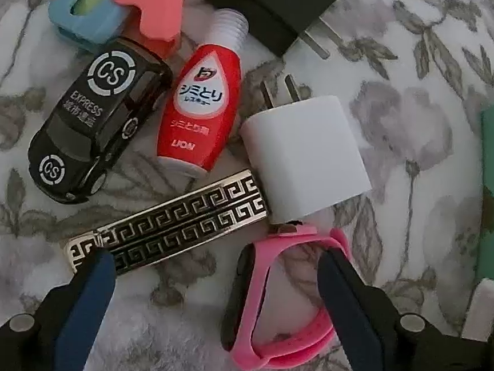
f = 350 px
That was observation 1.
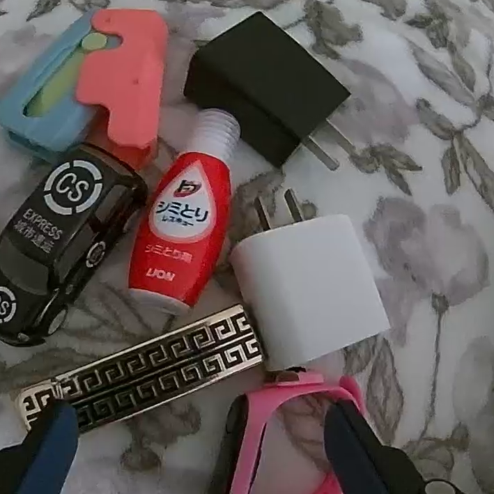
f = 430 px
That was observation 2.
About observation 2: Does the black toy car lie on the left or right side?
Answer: Left.
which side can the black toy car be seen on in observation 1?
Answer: Left.
